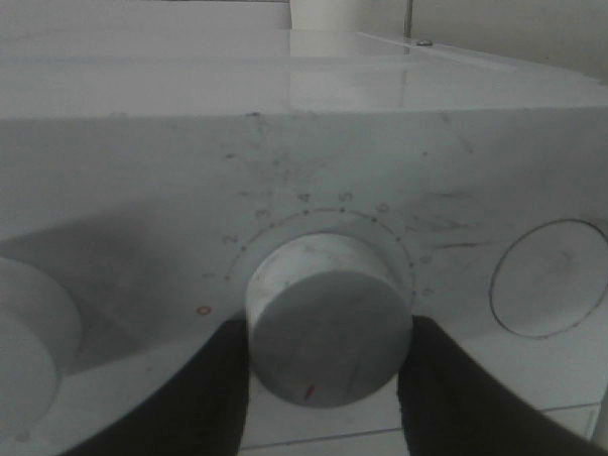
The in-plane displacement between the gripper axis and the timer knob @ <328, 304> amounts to one millimetre to the right and nineteen millimetres up.
